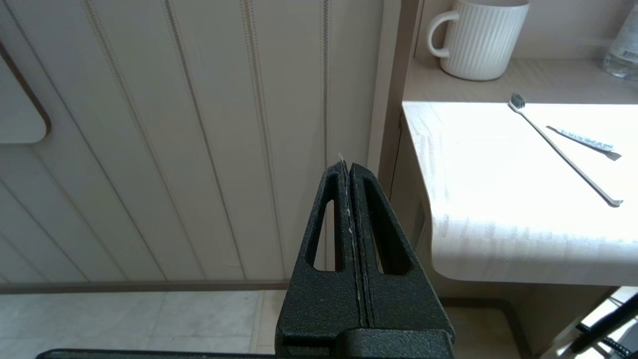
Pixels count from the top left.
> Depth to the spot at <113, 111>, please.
58.1 cm
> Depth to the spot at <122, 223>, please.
80.0 cm
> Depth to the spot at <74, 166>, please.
67.4 cm
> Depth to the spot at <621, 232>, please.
29.4 cm
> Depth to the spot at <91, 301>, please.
100.7 cm
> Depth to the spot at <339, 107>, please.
57.3 cm
